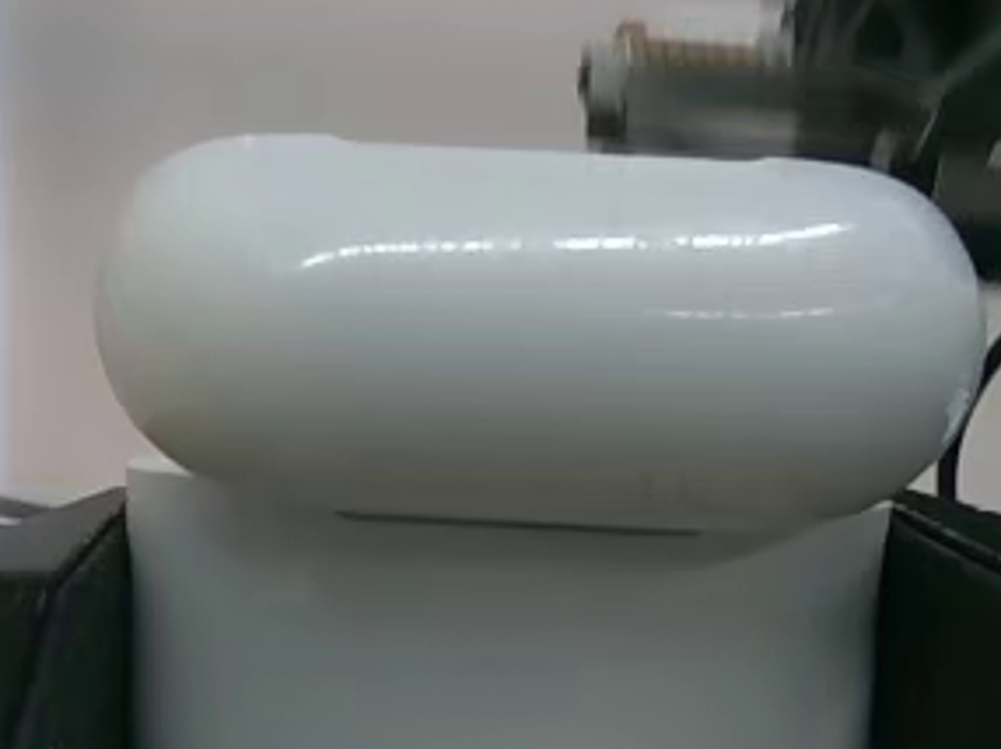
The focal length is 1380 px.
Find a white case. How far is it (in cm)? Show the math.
Position in the image: (533, 544)
Edge pixels: (129, 511), (883, 555)
Size in the image = sqrt((883 - 129)^2 + (555 - 511)^2) = 755 px
Real size ≈ 5.0 cm
Distance = focal length * real size / size in the image = 1380 * 5.0 / 755 = 9.1 cm
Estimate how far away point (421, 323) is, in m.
0.075
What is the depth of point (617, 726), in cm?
8.8
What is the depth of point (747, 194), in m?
0.078
